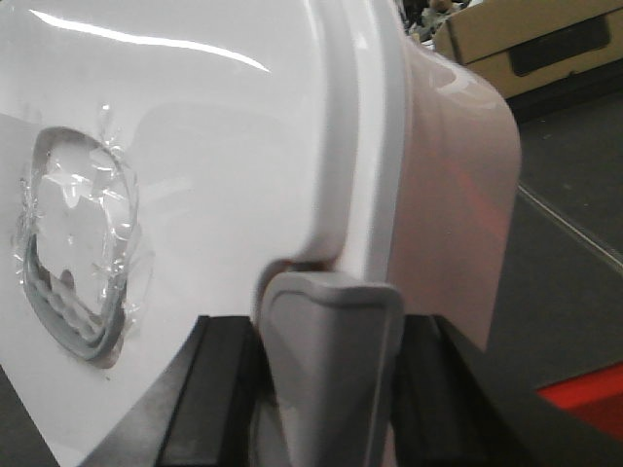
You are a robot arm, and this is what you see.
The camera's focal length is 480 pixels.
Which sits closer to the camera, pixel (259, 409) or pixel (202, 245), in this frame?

pixel (259, 409)

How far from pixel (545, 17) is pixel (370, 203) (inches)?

~41.5 in

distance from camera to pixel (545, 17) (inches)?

~38.2 in

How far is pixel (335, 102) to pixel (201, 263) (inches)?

~2.4 in

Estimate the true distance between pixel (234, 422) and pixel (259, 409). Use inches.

~1.2 in

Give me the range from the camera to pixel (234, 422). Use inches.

~3.1 in

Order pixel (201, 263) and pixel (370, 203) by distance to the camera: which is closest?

pixel (370, 203)

